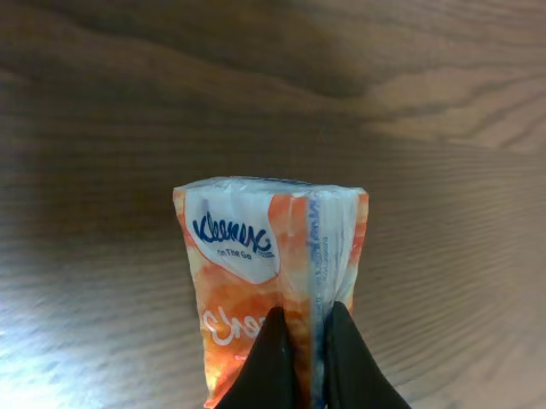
Q: Which one's nearer, the spot at pixel (117,116) or the spot at pixel (270,348)?
A: The spot at pixel (270,348)
Q: The spot at pixel (394,231) is how far from the camera in centimetres? Roughly is fine.
A: ~20 cm
Q: Along the viewing direction, how far away is the spot at pixel (8,370) in centimetres? Roughly is fine.
A: ~12 cm
Q: Now determine: the spot at pixel (529,47) or the spot at pixel (266,281), which is farther from the camera?
A: The spot at pixel (529,47)
